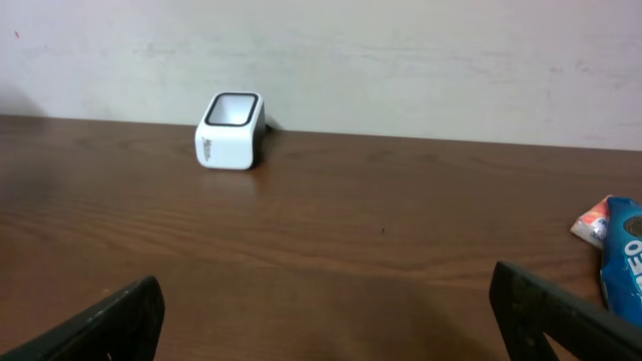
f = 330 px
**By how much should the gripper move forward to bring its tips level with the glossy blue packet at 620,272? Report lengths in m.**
Estimated 0.16m.

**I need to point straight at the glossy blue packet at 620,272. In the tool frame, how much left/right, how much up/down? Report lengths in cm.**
Shift 27cm right and 12cm down.

